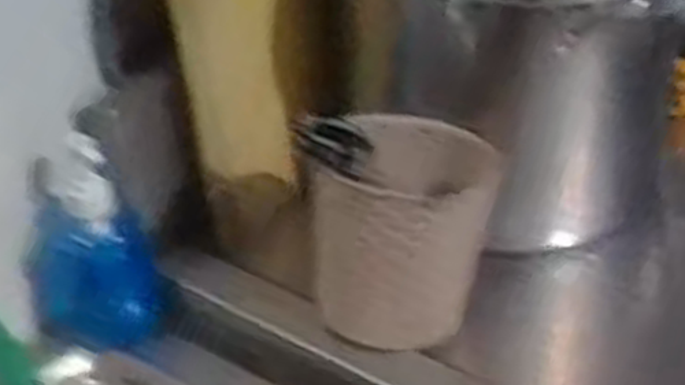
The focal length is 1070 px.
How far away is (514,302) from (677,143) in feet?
1.174

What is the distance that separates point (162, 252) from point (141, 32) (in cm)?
18.1

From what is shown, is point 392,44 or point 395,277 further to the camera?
point 392,44

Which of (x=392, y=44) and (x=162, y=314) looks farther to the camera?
(x=392, y=44)

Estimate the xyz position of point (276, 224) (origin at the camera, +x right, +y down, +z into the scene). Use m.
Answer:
(-0.059, 0.028, 0.963)

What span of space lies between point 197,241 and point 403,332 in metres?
0.210

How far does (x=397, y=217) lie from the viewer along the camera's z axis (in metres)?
0.760

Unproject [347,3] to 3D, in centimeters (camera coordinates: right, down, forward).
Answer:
(0.4, -16.3, 93.2)

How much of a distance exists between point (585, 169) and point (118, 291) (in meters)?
0.414

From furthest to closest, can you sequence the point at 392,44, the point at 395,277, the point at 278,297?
the point at 392,44 → the point at 278,297 → the point at 395,277

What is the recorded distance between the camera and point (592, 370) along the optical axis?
2.638ft

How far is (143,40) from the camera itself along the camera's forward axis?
0.855m

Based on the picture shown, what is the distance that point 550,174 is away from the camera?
0.941 meters

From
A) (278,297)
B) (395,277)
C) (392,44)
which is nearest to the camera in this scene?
(395,277)

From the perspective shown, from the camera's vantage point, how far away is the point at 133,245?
850 mm

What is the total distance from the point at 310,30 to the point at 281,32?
2.6 cm

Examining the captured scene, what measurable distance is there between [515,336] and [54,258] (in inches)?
14.42

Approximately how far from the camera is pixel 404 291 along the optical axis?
797mm

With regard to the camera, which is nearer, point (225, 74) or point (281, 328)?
point (281, 328)

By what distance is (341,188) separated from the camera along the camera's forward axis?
2.530ft

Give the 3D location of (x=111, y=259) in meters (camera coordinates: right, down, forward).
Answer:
(-0.179, 0.052, 0.841)

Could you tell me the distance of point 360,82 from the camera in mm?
1021

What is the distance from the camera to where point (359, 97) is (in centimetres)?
103.5
